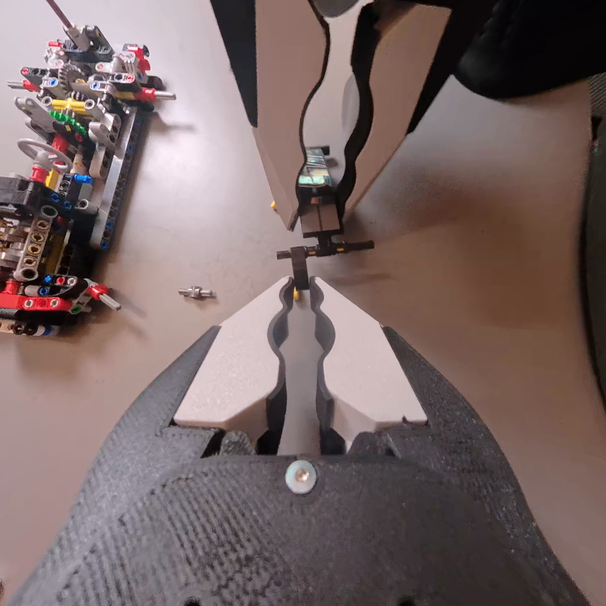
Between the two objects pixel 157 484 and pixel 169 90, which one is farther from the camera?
pixel 169 90

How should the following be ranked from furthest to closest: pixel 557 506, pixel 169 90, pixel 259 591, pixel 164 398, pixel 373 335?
pixel 169 90 > pixel 557 506 > pixel 373 335 > pixel 164 398 > pixel 259 591

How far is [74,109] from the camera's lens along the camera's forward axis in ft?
0.600

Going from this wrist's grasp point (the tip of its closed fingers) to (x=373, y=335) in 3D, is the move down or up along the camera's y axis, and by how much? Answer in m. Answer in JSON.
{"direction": "down", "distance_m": 0.026}

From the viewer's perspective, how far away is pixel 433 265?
0.181 metres

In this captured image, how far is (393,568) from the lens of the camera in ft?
0.130

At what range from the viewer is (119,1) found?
0.232 m

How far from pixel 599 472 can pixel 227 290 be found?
0.857 ft

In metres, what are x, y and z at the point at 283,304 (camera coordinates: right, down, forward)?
(-0.008, 0.001, 0.109)

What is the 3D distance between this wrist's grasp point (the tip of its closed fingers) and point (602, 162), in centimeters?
22.6

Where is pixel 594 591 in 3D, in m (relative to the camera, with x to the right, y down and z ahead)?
(0.164, 0.163, 0.144)

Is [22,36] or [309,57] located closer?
[309,57]

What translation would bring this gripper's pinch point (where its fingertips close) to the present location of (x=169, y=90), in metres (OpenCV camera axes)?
(-0.113, -0.165, 0.062)

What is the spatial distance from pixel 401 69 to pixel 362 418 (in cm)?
12.9

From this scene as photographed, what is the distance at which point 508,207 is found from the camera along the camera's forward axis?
0.187 m

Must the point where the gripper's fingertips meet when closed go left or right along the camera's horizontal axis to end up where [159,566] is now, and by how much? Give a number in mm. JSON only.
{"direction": "left", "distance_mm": 22}

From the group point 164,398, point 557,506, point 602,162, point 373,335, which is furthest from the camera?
point 602,162

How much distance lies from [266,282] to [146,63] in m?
0.203

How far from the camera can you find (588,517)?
0.493 feet

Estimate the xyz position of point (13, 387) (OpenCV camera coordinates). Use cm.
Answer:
(-19.8, 5.8, 17.4)

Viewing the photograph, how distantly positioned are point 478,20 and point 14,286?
27.1 cm

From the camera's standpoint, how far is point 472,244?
183 mm

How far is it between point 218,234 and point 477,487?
0.192m

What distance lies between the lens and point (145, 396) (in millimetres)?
70

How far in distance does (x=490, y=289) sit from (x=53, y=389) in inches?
12.12

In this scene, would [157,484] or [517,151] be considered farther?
[517,151]

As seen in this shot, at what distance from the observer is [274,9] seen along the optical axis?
8.2cm
